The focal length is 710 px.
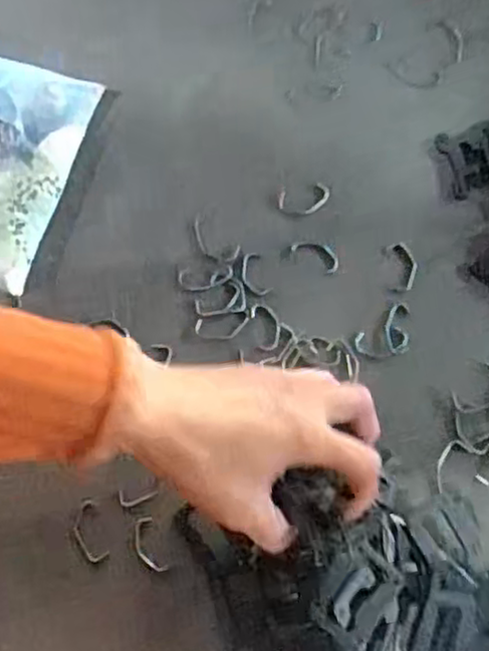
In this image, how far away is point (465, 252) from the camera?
0.487 metres

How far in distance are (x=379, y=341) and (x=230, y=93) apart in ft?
0.713

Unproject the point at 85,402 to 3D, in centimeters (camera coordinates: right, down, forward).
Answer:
(-6.4, 3.2, 28.8)

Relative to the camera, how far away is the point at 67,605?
0.430 metres

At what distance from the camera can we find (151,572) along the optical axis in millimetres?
430

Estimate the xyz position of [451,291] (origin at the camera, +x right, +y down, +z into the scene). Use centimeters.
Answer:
(13.9, -2.2, 47.9)

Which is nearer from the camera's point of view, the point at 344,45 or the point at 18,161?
the point at 18,161

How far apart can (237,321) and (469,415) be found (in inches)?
6.44

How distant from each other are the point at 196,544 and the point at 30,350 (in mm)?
194

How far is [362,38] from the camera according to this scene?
55.8cm

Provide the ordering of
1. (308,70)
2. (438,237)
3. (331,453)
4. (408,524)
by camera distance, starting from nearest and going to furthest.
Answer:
(331,453)
(408,524)
(438,237)
(308,70)

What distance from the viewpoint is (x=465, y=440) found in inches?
17.53

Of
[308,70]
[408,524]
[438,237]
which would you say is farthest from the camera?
[308,70]

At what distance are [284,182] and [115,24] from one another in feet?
0.584

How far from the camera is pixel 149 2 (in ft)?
1.827

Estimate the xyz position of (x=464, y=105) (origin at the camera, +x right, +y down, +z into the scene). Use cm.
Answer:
(15.9, -15.7, 52.7)

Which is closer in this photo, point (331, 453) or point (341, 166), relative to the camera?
point (331, 453)

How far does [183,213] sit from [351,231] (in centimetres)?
11.8

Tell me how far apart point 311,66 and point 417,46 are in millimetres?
80

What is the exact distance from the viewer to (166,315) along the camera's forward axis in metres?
0.483

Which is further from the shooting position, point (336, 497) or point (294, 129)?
point (294, 129)

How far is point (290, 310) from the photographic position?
0.481 metres

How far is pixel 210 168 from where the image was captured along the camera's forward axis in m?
0.520
